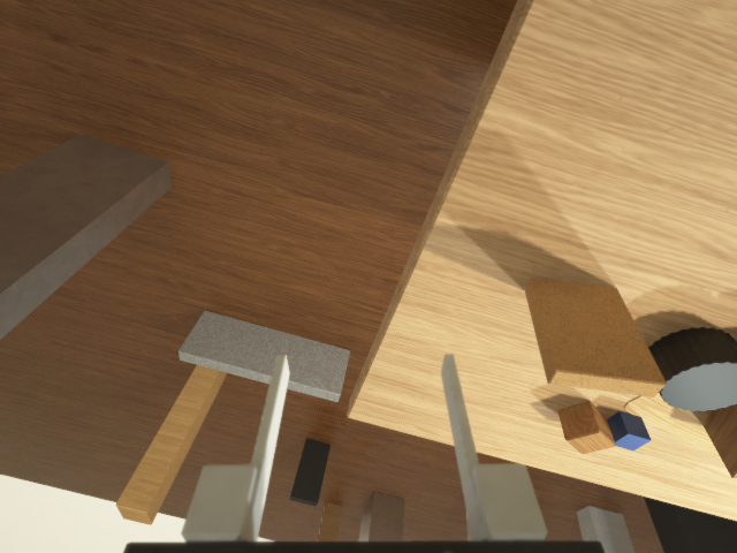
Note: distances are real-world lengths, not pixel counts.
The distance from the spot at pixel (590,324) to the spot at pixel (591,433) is 6.0 inches.
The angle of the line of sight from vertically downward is 41°.
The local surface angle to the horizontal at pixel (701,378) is 0°.
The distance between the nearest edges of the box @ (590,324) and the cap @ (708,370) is 2.3 inches.
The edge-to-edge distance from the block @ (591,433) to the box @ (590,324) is 4.9 inches.
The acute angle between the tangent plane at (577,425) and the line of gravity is 0°.
